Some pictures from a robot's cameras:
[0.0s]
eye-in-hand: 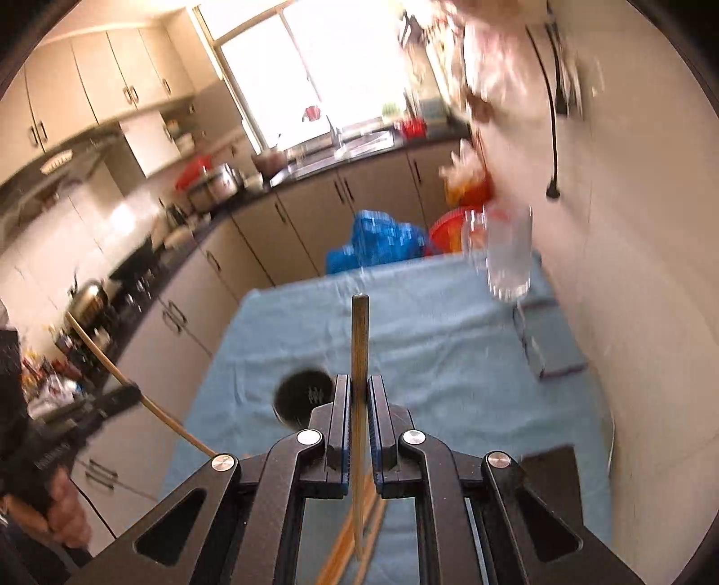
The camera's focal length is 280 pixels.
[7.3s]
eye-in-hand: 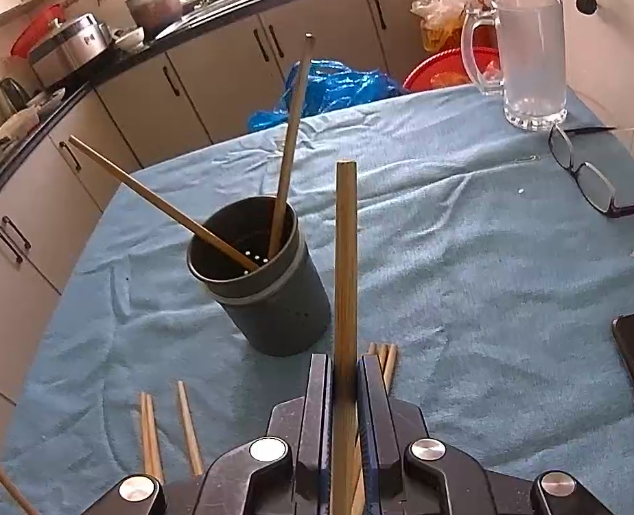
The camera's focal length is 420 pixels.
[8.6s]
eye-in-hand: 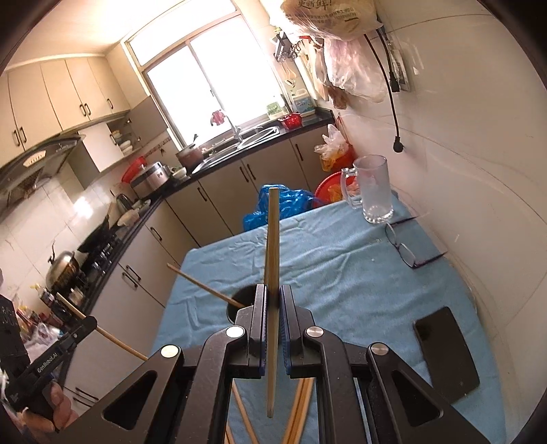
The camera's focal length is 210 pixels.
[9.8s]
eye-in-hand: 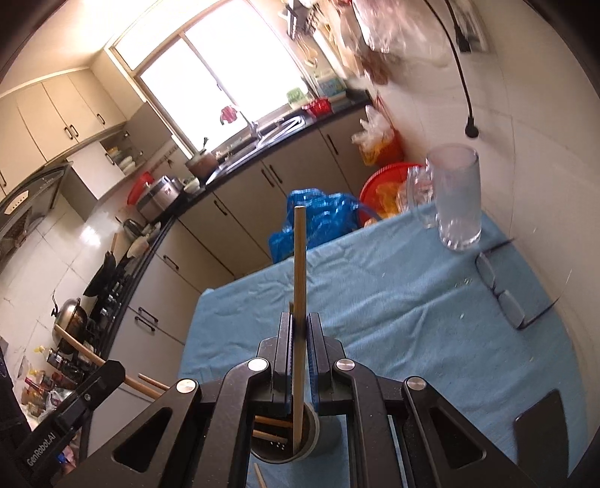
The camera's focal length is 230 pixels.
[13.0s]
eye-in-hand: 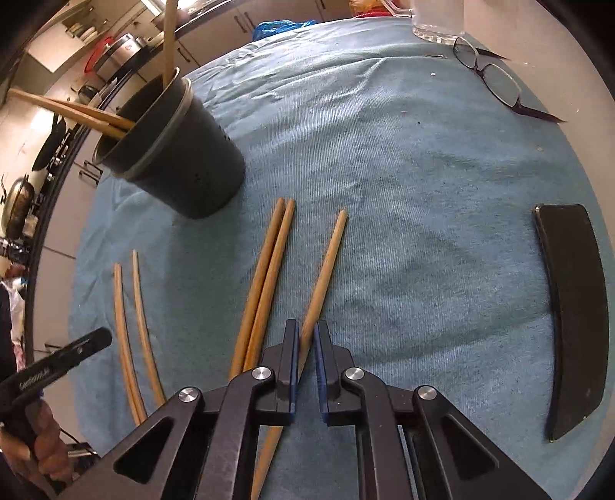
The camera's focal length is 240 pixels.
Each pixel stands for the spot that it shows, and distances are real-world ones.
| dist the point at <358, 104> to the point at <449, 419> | 22 centimetres. |
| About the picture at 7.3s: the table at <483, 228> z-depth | 35 centimetres. |
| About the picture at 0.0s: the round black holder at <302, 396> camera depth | 34 centimetres. |
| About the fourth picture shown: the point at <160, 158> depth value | 159 centimetres. |
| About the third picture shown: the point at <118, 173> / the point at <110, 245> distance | 98 centimetres. |
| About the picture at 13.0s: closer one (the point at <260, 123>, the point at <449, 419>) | The point at <449, 419>. |
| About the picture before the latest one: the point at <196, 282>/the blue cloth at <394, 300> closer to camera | The blue cloth at <394, 300>. |
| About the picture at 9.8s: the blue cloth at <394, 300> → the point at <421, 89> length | 63 centimetres. |
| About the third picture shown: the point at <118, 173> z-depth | 165 centimetres. |
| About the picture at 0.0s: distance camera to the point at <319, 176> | 131 centimetres. |
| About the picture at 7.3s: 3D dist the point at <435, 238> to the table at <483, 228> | 4 centimetres. |
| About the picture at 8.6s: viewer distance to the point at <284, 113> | 166 centimetres. |
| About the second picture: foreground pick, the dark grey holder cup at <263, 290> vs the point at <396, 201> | The dark grey holder cup at <263, 290>. |
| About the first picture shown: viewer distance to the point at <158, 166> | 118 centimetres. |
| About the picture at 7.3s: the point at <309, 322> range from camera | 31 centimetres. |
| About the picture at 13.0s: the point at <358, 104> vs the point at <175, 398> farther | The point at <358, 104>. |
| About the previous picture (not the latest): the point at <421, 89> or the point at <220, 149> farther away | The point at <220, 149>. |
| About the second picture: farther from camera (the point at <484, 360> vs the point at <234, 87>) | The point at <234, 87>. |
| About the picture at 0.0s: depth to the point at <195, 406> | 48 centimetres. |
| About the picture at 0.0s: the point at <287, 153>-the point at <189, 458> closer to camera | The point at <189, 458>. |
